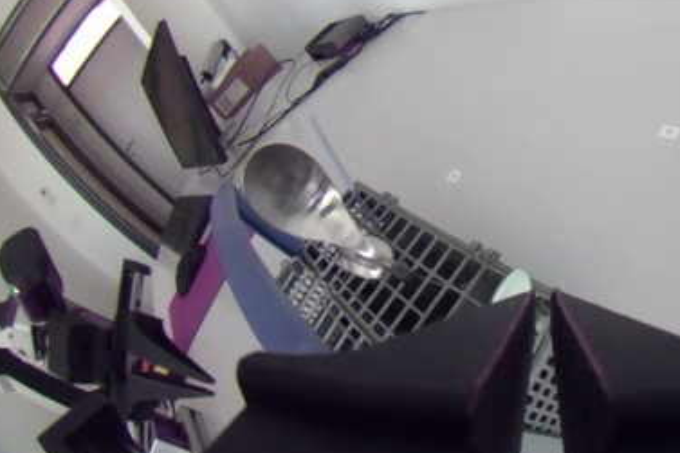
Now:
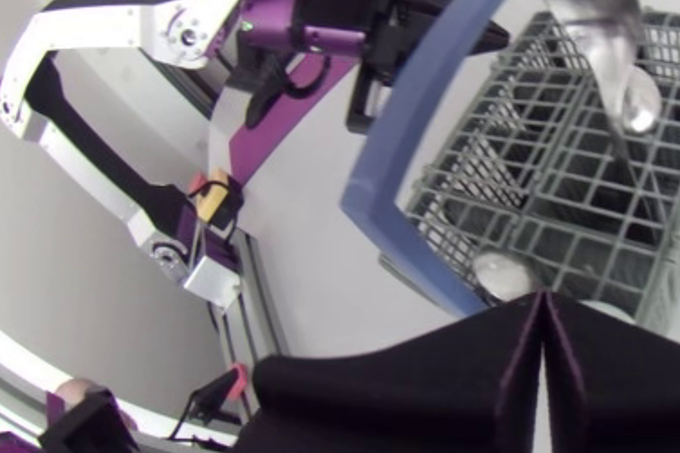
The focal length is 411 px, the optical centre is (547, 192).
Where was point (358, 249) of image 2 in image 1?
hidden
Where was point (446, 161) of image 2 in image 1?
hidden
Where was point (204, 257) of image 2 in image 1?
[156, 439]
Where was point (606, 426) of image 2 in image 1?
on the gripper
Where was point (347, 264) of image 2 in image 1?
hidden
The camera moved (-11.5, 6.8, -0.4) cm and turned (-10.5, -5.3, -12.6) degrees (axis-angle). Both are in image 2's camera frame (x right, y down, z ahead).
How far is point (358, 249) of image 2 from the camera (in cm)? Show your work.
Same point in image 1: hidden, so can't triangulate
Estimated depth: about 39.5 cm
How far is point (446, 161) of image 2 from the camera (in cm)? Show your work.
Same point in image 1: hidden, so can't triangulate
Estimated depth: about 24.0 cm
